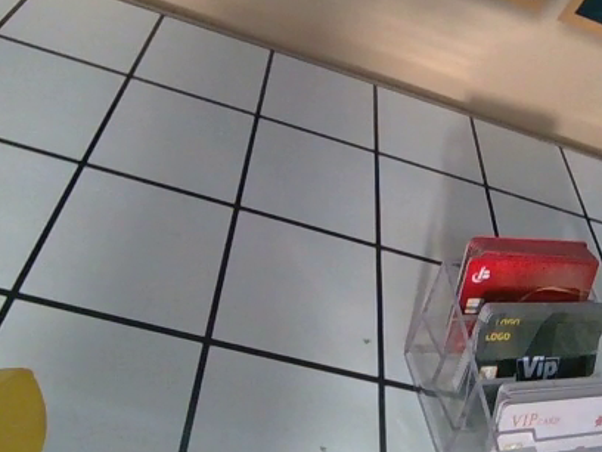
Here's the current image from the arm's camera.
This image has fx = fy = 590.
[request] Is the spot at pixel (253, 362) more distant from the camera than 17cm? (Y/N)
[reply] Y.
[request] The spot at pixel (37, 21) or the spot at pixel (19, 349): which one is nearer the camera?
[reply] spot at pixel (19, 349)
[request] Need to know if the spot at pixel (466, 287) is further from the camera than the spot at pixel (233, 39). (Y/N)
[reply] N.
